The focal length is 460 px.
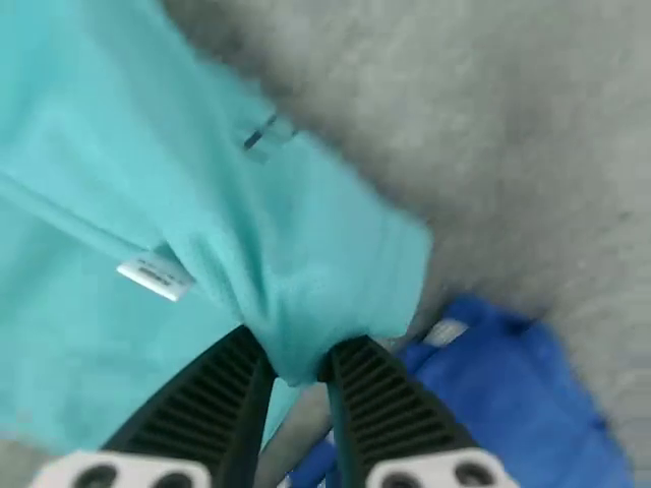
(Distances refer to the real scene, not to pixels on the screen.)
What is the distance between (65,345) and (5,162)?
2.77 inches

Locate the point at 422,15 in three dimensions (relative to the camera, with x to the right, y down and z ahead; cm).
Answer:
(3.8, -10.1, 20.3)

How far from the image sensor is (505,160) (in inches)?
8.70

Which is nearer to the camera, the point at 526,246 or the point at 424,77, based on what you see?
the point at 424,77

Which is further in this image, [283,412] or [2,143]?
[283,412]

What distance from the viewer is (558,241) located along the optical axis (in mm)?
235

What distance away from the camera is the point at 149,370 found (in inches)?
7.25

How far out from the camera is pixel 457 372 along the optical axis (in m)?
0.202

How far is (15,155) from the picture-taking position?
0.161m

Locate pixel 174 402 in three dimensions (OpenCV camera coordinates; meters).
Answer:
(-0.032, 0.031, 0.090)

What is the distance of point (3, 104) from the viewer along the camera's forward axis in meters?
0.158

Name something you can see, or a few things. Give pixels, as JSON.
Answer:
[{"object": "teal shirt", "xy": [154, 133]}, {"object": "white label", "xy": [156, 276]}]

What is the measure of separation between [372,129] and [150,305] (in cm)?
11.9

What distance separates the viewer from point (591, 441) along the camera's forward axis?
0.224 metres

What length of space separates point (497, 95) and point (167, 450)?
0.664 feet

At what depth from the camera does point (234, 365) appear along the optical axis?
10.4cm

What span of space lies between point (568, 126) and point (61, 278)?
0.771ft
